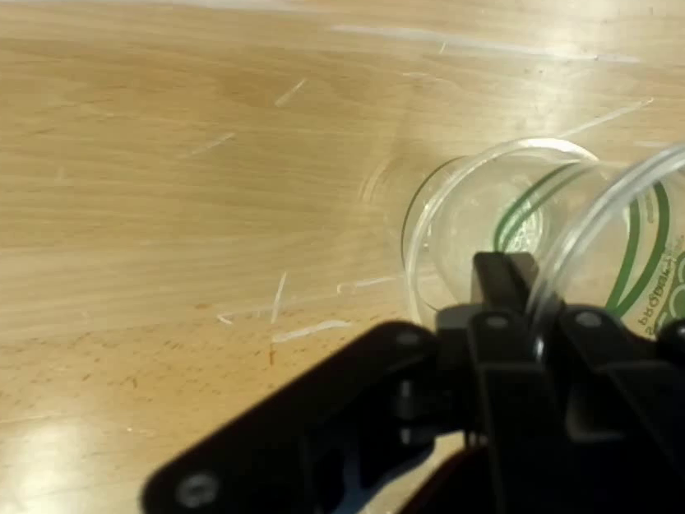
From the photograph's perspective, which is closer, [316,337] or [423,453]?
[423,453]

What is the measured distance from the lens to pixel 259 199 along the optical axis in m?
0.290

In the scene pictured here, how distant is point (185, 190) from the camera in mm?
283

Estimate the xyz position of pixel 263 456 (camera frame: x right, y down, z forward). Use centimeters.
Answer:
(-1.1, 2.9, 8.8)

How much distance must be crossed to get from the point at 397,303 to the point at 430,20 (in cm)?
14.1

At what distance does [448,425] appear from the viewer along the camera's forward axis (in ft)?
0.404

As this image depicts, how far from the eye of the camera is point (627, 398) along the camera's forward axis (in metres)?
0.090

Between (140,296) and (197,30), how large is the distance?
0.121 m

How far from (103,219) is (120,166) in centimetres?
2.5

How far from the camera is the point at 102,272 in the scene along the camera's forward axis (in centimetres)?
28.4

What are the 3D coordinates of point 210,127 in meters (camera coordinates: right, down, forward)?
(-0.058, -0.058, 0.280)

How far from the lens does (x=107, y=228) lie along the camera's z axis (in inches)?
11.03

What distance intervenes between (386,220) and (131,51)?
13.4 cm

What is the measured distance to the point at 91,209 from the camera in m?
0.278

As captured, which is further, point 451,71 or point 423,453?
point 451,71

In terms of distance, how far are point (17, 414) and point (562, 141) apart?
0.945 ft

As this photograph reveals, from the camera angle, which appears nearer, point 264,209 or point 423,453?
point 423,453

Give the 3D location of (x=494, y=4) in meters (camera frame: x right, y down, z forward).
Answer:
(0.075, -0.124, 0.294)

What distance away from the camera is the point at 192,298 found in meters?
0.295

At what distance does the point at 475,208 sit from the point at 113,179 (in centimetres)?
15.8

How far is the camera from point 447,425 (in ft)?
0.404
